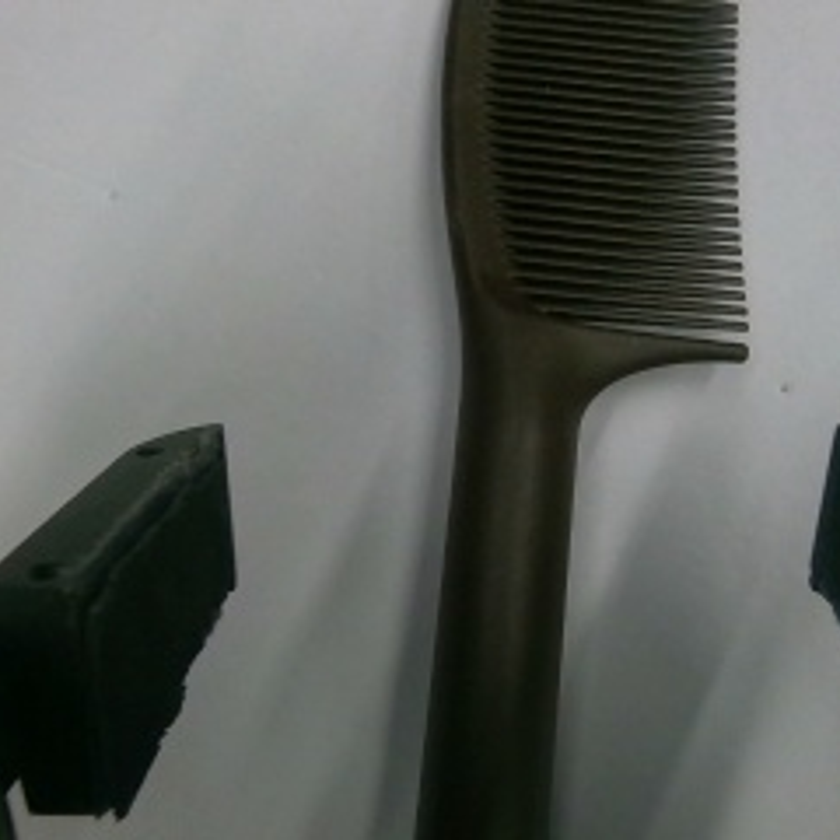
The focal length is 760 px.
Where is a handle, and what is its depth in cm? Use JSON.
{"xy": [498, 670], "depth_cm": 11.2}
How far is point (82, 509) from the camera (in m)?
0.074
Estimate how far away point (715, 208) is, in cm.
13.3
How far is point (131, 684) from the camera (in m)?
0.068
